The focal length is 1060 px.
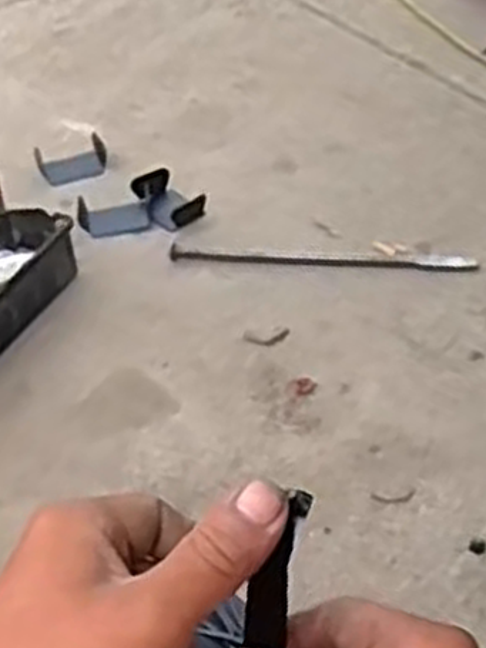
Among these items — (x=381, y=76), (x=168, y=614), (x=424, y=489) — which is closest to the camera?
(x=168, y=614)

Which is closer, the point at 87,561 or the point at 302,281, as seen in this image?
the point at 87,561

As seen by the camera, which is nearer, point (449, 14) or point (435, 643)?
point (435, 643)

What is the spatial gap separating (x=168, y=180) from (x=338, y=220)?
0.663 ft

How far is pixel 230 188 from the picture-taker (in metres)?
1.26

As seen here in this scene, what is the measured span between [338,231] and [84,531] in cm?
89.6

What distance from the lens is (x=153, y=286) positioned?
45.61 inches

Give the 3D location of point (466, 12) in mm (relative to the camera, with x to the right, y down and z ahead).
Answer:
(297, -411, 1488)

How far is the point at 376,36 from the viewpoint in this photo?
1493mm

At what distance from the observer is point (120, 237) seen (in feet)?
3.98

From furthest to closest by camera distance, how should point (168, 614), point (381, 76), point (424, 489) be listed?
point (381, 76) → point (424, 489) → point (168, 614)

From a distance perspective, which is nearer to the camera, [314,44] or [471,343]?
[471,343]

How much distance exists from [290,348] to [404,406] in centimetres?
13.3

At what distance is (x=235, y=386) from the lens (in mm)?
1044

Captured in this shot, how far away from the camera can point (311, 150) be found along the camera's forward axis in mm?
1306

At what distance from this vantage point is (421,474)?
960 mm

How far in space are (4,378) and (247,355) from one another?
0.810 feet

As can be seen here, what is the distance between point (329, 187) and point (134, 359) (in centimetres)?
33.1

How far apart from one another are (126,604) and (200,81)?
1200 millimetres

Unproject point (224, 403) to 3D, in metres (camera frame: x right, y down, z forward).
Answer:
(-0.018, 0.078, 1.030)

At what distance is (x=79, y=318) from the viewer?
1.13 metres

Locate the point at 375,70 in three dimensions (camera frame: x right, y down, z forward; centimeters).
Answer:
(17.1, -32.4, 143.1)

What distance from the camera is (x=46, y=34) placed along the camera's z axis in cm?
153.8
